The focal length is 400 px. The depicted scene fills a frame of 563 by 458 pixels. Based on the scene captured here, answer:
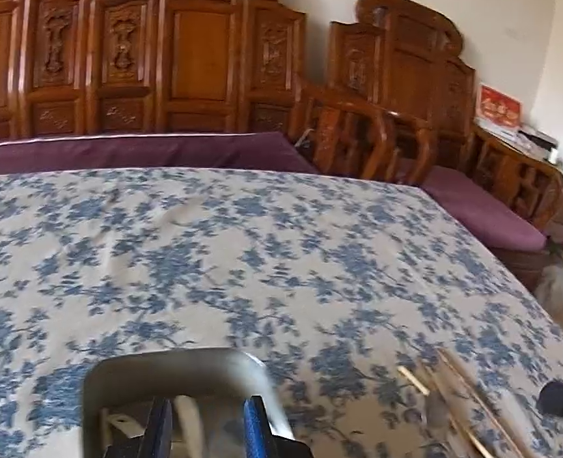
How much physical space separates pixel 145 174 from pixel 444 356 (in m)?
0.509

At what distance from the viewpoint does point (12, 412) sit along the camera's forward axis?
0.221 metres

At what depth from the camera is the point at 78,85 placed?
3.587 feet

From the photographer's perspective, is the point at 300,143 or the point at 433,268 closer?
the point at 433,268

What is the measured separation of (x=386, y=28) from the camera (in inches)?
53.81

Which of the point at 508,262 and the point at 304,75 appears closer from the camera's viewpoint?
the point at 508,262

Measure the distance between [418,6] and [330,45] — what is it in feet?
1.468

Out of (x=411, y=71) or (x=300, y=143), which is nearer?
(x=300, y=143)

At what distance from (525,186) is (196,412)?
1484 millimetres

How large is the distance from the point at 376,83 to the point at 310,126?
0.403 m

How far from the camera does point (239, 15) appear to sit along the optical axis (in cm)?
120.1

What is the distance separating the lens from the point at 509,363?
0.403 metres

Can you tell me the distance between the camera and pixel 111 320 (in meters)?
0.331

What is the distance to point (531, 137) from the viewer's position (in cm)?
163.4

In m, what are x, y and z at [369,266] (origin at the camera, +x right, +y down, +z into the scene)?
(0.114, 0.045, 0.510)

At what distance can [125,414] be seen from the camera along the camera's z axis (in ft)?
0.796

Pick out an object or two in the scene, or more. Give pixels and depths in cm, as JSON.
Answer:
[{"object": "worktop", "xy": [28, 282], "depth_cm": 34.8}, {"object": "grey metal tray", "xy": [174, 371], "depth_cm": 25.4}]

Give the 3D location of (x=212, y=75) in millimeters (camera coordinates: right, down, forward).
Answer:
(-203, -508, 1235)
